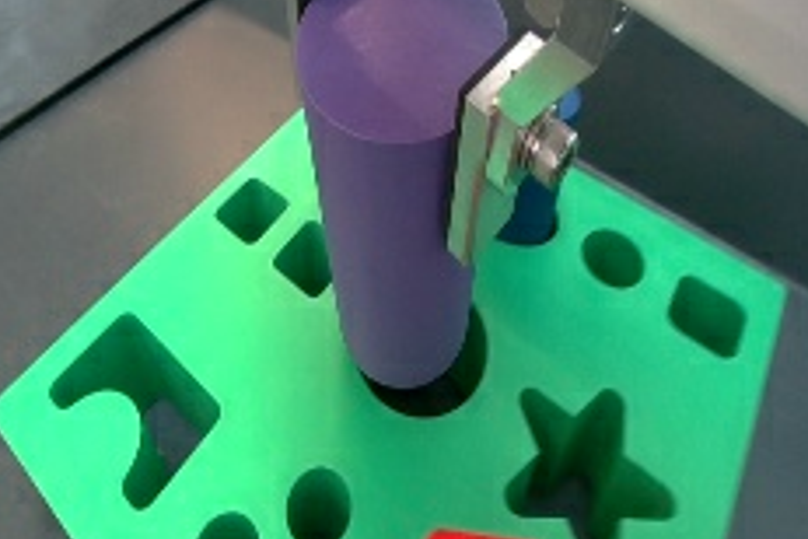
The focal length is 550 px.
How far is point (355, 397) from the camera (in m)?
0.203
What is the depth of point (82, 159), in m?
0.356
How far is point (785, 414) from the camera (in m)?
0.249
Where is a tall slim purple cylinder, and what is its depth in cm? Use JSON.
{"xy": [390, 47], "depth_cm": 13.0}
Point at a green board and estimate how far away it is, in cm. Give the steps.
Pixel: (620, 362)
Endpoints: (34, 366), (734, 504)
Span in pixels = √((734 − 34)² + (504 − 366)²) = 713 px
Physical span ≈ 25.7 cm
Distance = focal length × physical span ÷ span in pixels = 550 × 25.7 ÷ 713 = 19.8 cm
